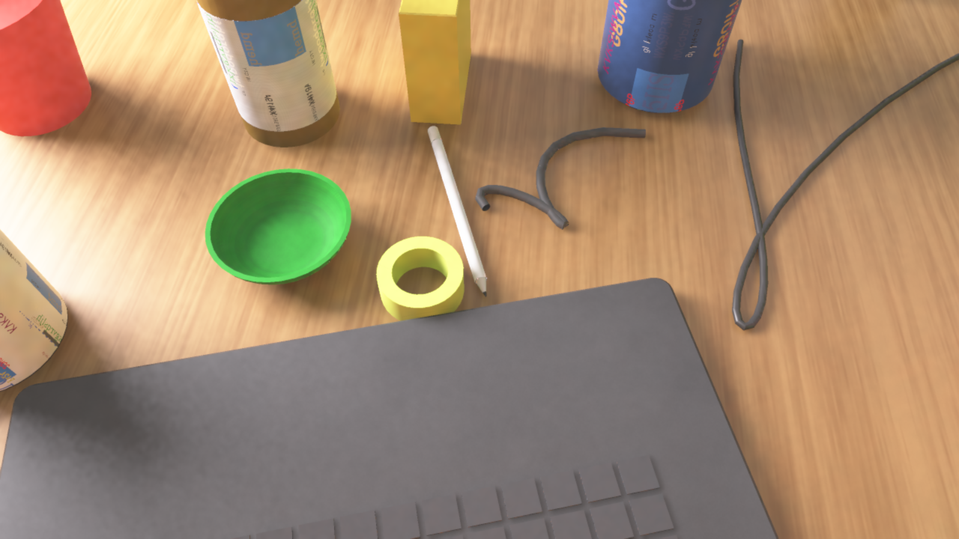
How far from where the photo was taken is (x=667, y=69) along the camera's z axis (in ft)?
1.50

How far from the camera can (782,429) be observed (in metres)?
0.36

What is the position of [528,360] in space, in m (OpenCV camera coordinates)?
(0.026, 0.048, 0.371)

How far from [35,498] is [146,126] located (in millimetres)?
262

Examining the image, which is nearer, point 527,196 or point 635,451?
point 635,451

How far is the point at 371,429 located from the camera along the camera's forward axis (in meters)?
0.35

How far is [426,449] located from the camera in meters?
0.34

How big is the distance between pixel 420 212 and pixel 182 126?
18.6cm

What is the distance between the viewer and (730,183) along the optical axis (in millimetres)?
456

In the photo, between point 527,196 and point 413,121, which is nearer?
point 527,196

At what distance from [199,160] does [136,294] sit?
107 mm

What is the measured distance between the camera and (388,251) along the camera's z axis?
403mm

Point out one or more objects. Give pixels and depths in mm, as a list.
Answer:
- box (436, 58): 442 mm

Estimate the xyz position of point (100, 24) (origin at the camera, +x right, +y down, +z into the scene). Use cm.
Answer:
(-29.9, -19.4, 55.5)

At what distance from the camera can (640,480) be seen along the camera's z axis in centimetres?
33.3

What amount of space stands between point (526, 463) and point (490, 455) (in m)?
0.02

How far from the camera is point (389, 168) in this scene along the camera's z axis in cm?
46.6
